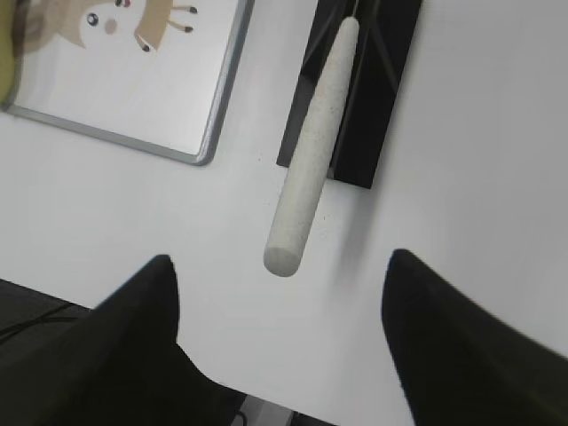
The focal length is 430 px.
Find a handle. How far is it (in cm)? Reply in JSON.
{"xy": [300, 195], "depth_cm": 21.2}
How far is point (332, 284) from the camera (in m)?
0.35
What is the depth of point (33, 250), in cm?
38.6
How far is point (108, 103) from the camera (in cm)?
37.3
